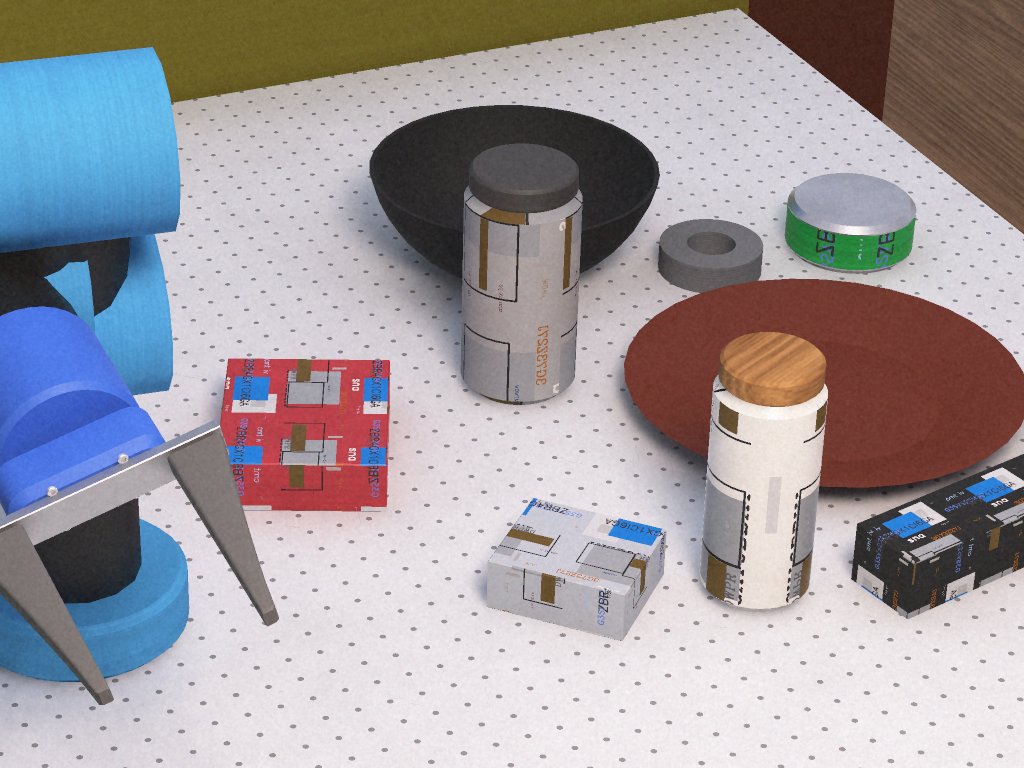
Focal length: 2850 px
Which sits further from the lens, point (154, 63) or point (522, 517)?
Point (522, 517)
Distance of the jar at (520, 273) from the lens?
1.67 m
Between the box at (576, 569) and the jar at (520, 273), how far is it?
0.22 m
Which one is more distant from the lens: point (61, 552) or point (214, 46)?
Point (214, 46)
